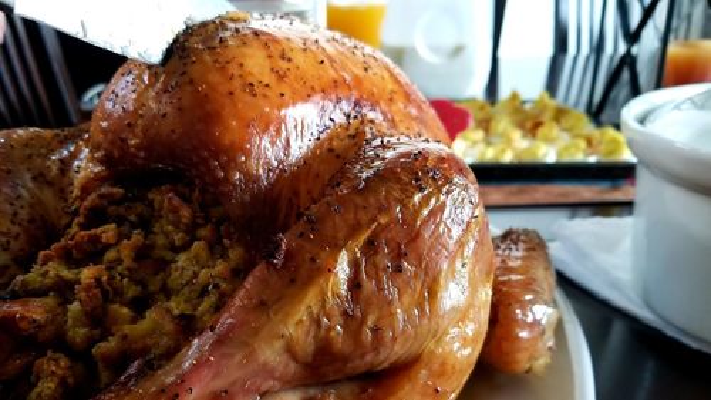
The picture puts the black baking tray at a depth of 170 centimetres.
